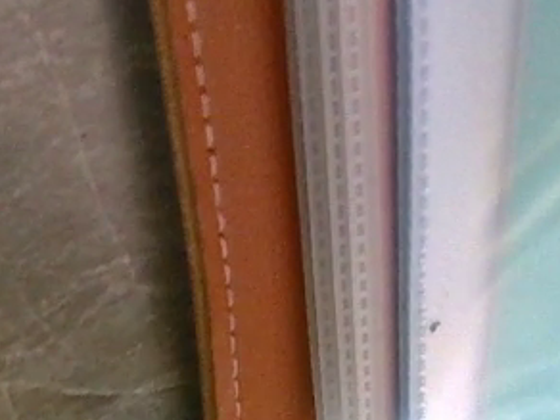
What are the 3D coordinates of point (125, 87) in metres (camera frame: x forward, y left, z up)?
(0.073, 0.015, 0.012)

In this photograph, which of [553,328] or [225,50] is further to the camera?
[553,328]

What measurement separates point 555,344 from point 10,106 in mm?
71

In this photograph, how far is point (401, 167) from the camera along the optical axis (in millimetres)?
79

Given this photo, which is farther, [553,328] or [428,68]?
[553,328]

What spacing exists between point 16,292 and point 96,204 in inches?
0.48

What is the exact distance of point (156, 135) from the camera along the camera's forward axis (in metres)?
0.077

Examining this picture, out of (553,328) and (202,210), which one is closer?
(202,210)

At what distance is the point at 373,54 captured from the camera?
7.3cm

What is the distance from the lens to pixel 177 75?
0.232ft

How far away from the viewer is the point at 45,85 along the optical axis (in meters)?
0.069

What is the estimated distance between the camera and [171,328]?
0.085m

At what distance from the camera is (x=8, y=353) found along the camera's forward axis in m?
0.074

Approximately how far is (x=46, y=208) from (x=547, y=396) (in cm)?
6.7

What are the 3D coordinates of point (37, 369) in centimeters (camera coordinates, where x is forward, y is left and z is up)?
(7.7, 2.6, -1.7)

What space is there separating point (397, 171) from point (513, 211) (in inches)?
0.65

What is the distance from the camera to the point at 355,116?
7.5cm

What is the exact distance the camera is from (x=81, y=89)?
0.232 ft

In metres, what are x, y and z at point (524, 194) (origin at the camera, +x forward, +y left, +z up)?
(0.088, -0.026, 0.002)
